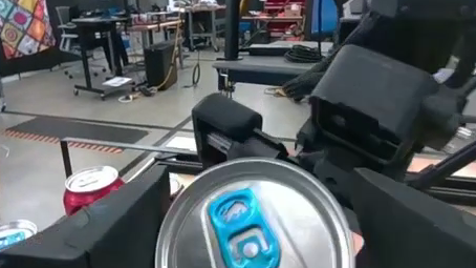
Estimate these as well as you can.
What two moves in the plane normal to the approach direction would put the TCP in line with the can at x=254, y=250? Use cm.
left by 0.4, down by 1.0
